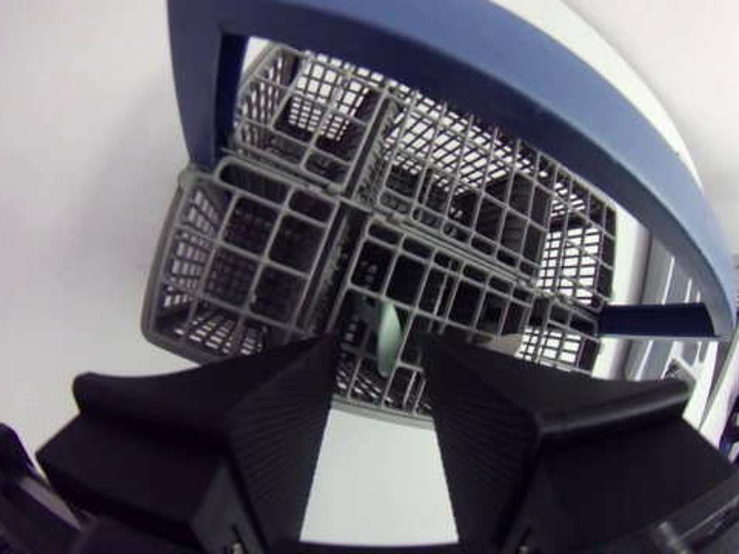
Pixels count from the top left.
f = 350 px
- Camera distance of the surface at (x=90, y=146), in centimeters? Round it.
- That's 19 centimeters.
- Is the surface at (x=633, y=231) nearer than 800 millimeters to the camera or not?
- yes
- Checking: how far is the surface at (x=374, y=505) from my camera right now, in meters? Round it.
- Roughly 0.25 meters from the viewpoint.
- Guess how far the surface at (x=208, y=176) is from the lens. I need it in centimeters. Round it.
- Looks like 11 centimeters.
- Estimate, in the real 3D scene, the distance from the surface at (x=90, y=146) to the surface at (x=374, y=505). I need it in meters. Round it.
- Roughly 0.37 meters in a straight line.
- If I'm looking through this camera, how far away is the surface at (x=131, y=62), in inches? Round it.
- The depth is 8 inches.
